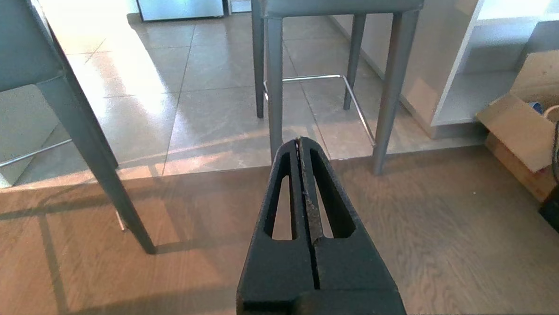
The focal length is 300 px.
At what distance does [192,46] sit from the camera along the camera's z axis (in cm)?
191.8

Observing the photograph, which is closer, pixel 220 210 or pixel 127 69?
pixel 220 210

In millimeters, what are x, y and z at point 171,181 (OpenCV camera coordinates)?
(-370, 82, 1035)

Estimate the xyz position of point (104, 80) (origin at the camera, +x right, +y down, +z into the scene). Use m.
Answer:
(-0.925, -0.408, 1.587)

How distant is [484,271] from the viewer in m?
0.782

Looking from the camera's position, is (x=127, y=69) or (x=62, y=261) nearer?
(x=62, y=261)

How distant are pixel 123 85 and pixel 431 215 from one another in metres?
1.518

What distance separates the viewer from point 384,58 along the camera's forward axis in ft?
4.589

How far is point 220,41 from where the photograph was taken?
1.980 m

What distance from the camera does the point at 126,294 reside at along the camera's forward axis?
0.747 m

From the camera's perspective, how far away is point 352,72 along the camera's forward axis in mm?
1232

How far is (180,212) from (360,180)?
0.594 meters

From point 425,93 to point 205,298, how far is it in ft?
3.209

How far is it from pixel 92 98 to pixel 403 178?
143.4 centimetres

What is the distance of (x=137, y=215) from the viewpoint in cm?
73.4

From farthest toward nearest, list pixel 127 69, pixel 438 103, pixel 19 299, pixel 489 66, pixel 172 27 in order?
pixel 172 27 → pixel 127 69 → pixel 489 66 → pixel 438 103 → pixel 19 299

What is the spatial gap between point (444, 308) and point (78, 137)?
0.869 meters

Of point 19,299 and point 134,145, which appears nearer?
point 19,299

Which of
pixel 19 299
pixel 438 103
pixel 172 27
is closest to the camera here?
pixel 19 299

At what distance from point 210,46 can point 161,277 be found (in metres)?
1.525

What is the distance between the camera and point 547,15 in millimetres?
873

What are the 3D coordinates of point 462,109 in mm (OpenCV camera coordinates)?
(673, -177, 1118)

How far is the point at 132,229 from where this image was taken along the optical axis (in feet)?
2.446
